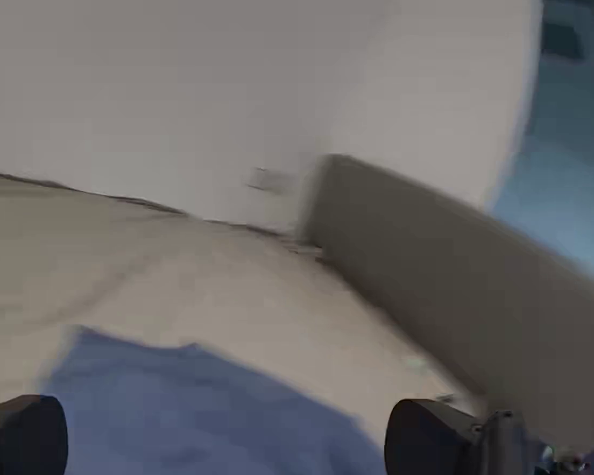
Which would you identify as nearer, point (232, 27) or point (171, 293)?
point (171, 293)

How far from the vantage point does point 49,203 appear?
88.8cm

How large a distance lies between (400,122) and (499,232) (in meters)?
0.71

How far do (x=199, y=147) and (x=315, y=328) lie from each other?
87.3cm

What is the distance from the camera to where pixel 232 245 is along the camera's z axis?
1.19 meters

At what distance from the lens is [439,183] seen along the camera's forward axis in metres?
1.15

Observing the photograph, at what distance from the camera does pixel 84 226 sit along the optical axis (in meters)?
0.83

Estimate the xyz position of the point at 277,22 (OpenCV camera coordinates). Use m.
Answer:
(-0.034, -0.950, 1.151)

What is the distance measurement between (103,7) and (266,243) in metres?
1.23

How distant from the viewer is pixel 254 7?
3.530ft

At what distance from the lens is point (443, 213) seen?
1.02 meters

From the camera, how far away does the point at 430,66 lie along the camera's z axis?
46.46 inches

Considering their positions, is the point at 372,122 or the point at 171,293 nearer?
the point at 171,293

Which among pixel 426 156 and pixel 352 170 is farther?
pixel 352 170

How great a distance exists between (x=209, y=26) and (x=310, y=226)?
1.07 metres

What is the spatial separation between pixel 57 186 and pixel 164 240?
0.57 m

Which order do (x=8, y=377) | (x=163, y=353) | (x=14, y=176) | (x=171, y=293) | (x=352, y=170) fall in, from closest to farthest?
(x=8, y=377) < (x=163, y=353) < (x=171, y=293) < (x=14, y=176) < (x=352, y=170)

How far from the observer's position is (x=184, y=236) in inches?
43.07

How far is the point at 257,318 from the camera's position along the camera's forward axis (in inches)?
29.40

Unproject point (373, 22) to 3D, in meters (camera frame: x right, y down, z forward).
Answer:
(0.456, -1.117, 1.346)

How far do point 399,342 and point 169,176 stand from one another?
1.08 m

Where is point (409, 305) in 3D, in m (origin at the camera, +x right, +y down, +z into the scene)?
(0.420, 0.241, 1.075)

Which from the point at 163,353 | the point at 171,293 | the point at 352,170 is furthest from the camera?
the point at 352,170
